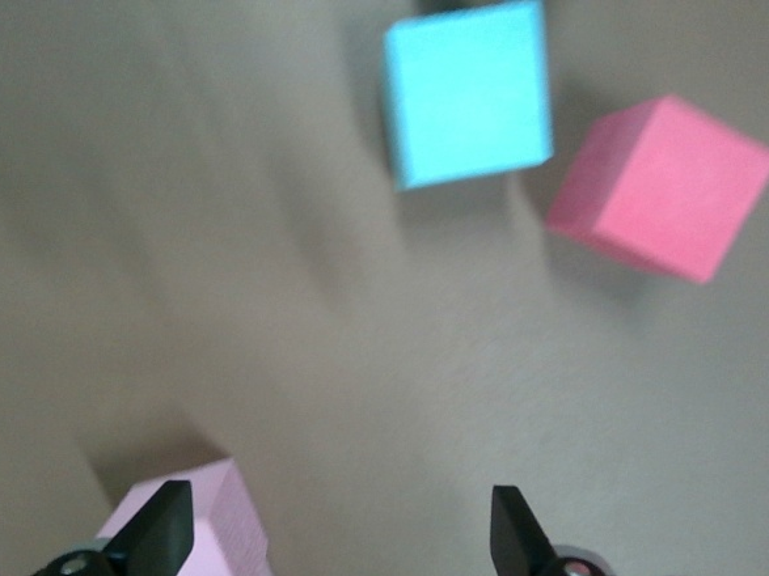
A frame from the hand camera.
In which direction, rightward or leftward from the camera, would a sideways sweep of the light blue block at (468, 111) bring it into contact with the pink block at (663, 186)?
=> rightward
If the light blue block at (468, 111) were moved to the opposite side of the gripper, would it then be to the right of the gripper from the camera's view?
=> no
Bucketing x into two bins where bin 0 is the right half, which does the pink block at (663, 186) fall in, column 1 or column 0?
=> column 0
